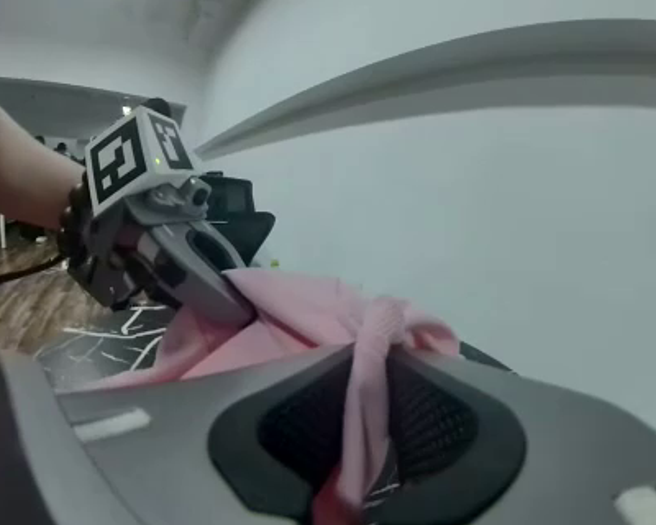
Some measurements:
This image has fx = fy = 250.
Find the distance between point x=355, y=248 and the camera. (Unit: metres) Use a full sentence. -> Looking through the camera, point x=355, y=248 is about 1.047 m away.
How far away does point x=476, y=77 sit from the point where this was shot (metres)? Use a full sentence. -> The distance from the camera to point x=476, y=77 is 0.555 m.
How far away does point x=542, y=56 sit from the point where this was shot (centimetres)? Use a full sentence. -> The z-distance from the camera to point x=542, y=56 is 37.4 cm.
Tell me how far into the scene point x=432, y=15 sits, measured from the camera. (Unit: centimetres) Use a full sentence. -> Looking through the camera, point x=432, y=15 is about 49.2 cm away.
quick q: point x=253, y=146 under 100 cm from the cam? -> No
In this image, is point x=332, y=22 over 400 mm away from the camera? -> Yes
